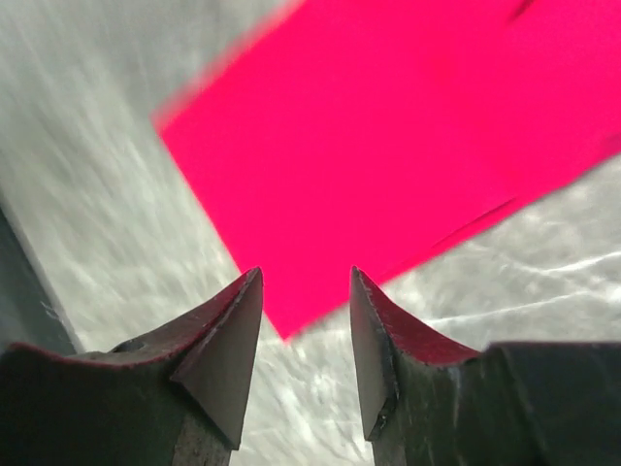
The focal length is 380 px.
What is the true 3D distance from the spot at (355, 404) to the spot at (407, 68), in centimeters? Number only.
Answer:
27.1
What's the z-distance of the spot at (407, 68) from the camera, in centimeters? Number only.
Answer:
29.1
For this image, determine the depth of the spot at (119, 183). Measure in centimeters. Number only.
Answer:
37.8
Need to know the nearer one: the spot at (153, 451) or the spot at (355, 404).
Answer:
spot at (153, 451)
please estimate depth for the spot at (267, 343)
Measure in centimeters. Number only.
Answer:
33.4
